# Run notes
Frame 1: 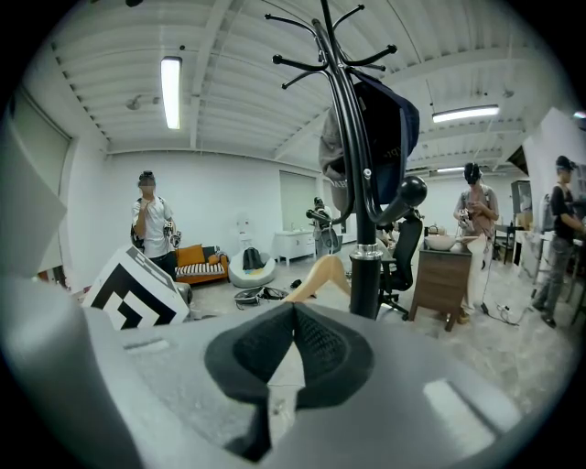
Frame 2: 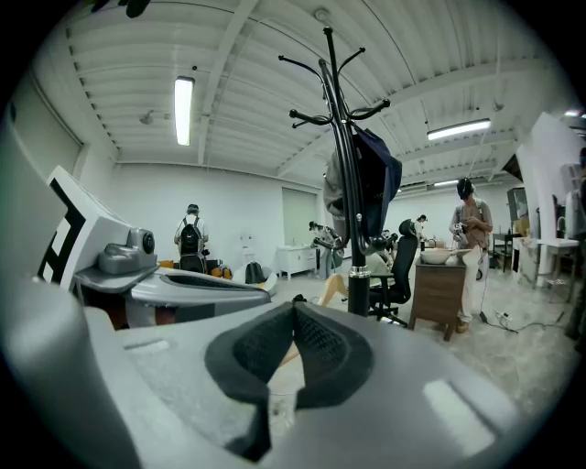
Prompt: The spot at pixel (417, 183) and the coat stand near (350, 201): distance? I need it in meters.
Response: 5.32m

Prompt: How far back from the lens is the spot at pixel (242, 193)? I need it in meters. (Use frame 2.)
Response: 3.23m

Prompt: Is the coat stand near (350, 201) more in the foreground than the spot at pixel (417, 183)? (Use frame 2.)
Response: yes

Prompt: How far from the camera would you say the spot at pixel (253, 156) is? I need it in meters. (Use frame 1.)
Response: 3.04m

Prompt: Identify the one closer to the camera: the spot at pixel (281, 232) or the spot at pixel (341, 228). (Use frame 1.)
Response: the spot at pixel (281, 232)

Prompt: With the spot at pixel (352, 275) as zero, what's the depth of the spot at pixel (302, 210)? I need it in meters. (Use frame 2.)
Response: 4.00m

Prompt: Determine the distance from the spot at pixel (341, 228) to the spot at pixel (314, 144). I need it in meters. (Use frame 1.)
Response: 3.65m

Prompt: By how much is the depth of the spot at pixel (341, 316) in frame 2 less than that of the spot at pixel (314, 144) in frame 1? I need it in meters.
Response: 2.97m

